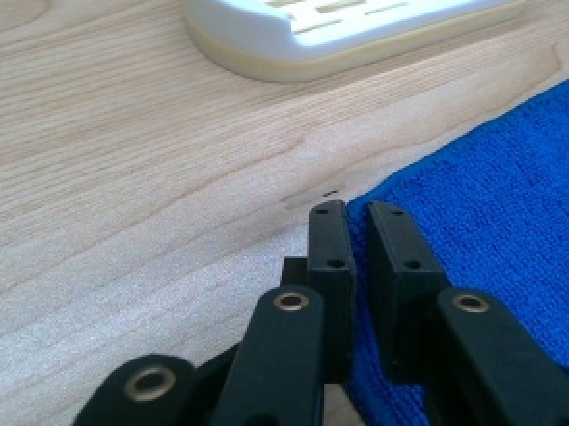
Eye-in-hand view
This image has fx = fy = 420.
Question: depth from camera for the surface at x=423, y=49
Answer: 166 mm

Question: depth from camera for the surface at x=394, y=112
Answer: 146 mm

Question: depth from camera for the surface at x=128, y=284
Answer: 106 mm

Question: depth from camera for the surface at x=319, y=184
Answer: 126 mm

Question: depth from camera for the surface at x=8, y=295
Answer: 101 mm

